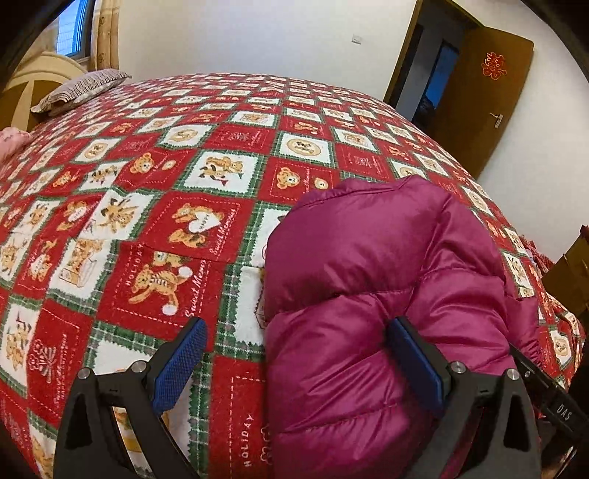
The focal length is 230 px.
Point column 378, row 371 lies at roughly 8.7 cm from the camera.
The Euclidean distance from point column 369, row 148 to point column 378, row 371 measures 38.8 cm.
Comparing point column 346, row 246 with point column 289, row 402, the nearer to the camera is point column 289, row 402.
